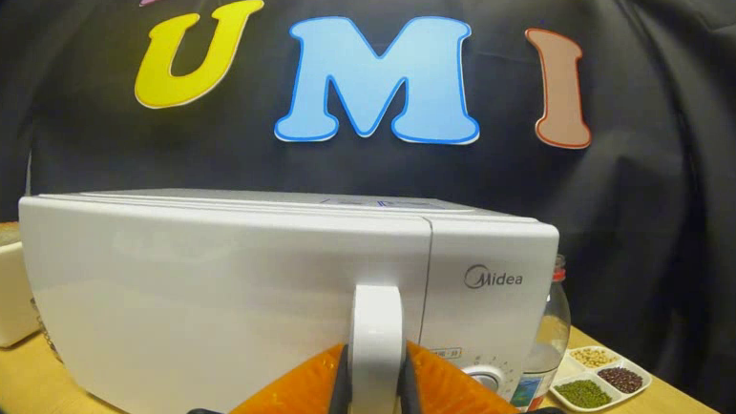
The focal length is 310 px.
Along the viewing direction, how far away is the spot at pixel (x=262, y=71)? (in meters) 0.497 meters
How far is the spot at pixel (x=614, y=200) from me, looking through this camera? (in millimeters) 470 millimeters
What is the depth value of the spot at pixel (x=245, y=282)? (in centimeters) 13.4 centimeters
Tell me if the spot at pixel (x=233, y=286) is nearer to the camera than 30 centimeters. yes
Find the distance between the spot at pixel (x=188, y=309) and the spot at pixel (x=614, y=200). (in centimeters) 66.5 centimeters
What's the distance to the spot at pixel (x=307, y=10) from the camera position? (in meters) 0.497 meters
